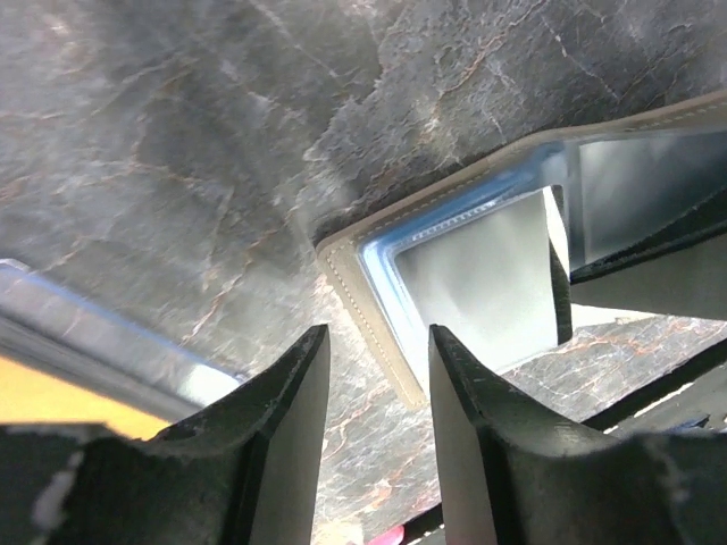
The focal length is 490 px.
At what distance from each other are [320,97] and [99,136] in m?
0.052

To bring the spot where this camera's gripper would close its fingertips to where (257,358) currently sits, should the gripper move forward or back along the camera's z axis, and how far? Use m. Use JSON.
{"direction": "forward", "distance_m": 0.026}

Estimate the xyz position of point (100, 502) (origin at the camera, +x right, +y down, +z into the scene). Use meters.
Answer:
(-0.019, 0.016, 0.036)

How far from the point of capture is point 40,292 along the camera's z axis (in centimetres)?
13.4

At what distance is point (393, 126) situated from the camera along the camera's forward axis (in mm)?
133

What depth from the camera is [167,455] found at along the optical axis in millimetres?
42

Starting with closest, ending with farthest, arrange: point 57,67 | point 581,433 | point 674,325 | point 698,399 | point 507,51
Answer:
point 581,433, point 57,67, point 507,51, point 674,325, point 698,399

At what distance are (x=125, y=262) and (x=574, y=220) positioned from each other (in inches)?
5.36

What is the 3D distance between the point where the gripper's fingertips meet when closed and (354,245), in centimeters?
2.8

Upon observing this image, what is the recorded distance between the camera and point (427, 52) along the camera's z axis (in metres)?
0.123

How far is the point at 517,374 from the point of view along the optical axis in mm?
234

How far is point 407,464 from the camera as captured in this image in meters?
0.260

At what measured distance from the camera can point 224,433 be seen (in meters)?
0.073

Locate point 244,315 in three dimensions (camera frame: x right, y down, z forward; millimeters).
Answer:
(-38, 14, 160)

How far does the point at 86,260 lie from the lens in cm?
13.2

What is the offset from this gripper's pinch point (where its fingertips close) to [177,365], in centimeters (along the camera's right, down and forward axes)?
(-6.6, 1.2, 1.7)

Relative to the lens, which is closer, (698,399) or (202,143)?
(202,143)

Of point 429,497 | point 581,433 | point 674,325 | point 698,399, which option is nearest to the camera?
point 581,433

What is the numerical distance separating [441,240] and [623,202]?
6.2 cm

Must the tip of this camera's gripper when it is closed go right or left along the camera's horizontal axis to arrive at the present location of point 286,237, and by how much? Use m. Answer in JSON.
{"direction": "left", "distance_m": 0.027}

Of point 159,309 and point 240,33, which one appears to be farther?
point 159,309

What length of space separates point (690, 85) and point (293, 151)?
128 millimetres

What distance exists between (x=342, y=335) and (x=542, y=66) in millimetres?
109

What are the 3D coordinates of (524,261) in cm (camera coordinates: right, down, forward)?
(5.3, -0.4, 16.0)

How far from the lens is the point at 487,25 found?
4.81 inches

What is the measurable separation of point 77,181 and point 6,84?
0.078 feet

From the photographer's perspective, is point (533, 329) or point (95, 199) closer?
point (95, 199)
